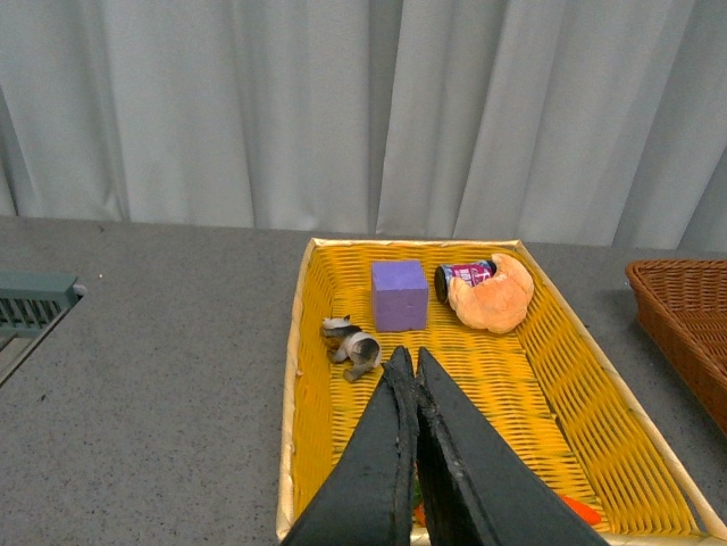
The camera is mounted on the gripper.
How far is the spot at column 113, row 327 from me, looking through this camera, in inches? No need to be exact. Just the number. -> 21
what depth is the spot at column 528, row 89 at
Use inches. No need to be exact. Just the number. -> 24
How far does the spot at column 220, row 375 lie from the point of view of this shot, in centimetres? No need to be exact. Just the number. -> 47
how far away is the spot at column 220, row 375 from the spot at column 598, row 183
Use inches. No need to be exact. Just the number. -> 24
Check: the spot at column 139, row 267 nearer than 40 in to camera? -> Yes
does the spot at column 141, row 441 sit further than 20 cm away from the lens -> Yes
